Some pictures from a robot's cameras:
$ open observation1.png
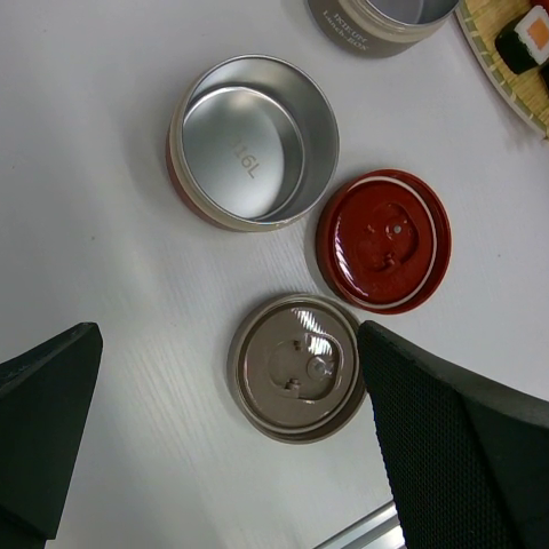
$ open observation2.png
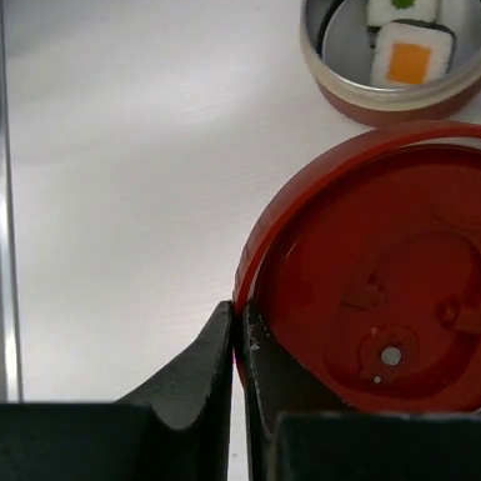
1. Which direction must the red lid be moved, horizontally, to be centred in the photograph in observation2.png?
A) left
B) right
A
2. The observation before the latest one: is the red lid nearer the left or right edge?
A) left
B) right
B
